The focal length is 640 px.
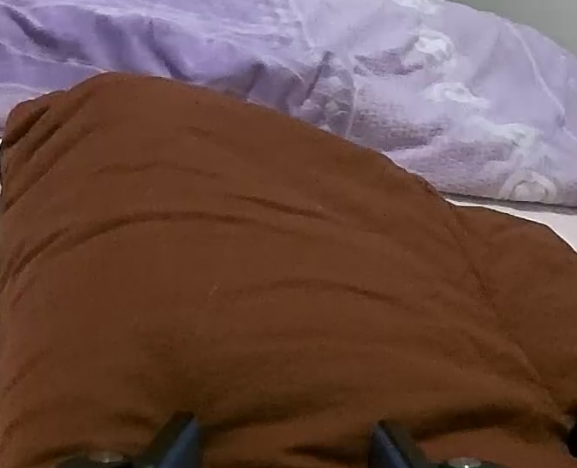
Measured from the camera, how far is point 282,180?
23.6 centimetres

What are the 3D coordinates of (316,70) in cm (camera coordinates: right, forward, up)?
(2.3, 51.4, 13.6)

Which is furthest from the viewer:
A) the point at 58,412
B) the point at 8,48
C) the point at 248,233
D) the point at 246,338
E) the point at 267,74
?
the point at 267,74

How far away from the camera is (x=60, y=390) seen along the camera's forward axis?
14.7 cm

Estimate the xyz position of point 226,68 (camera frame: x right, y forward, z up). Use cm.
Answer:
(-4.8, 48.2, 12.9)

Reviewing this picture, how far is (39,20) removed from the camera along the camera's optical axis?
45.0 centimetres

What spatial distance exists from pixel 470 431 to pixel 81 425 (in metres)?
0.105

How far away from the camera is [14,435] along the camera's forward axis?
0.140 m

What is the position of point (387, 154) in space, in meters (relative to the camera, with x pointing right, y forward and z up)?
(0.085, 0.539, 0.069)

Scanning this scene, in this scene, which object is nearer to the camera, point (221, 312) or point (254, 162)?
point (221, 312)

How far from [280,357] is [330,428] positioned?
0.076 feet

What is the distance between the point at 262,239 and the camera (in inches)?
7.95

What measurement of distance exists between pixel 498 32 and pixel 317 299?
2.560 feet

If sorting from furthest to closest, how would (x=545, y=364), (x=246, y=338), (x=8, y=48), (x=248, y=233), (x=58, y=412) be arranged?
(x=8, y=48) → (x=545, y=364) → (x=248, y=233) → (x=246, y=338) → (x=58, y=412)

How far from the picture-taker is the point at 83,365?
152mm

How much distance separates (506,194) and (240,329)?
0.461m

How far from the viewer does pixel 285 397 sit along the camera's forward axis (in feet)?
0.507

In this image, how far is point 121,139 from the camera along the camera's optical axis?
239 mm

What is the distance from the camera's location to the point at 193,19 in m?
0.552

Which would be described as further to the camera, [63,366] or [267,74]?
[267,74]

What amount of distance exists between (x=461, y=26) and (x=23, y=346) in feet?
2.547

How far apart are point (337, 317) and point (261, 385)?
0.036 meters
